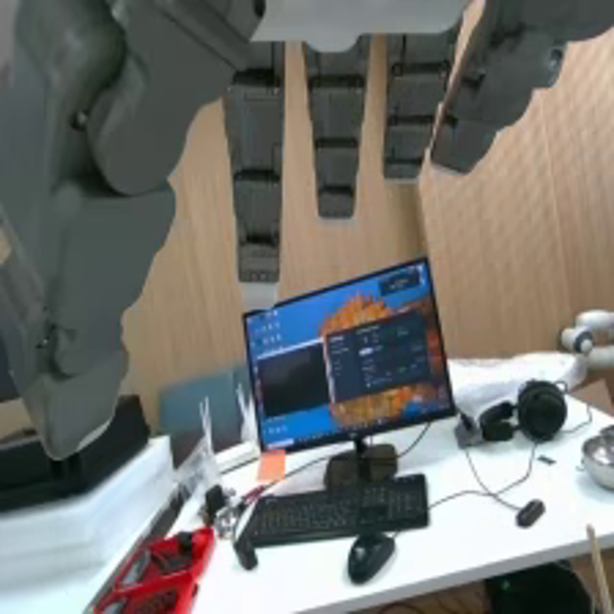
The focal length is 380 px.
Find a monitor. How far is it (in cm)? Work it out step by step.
Pixel: (357, 360)
Edge pixels: (253, 376), (441, 339)
Size in the image = sqrt((441 - 253)^2 + (376 - 339)^2) = 192 px
Real size: about 54.1 cm
Depth = focal length * real size / size in the image = 380 * 54.1 / 192 = 107.1 cm
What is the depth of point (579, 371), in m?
1.081
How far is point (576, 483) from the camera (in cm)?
76.5
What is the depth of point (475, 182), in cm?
248.8
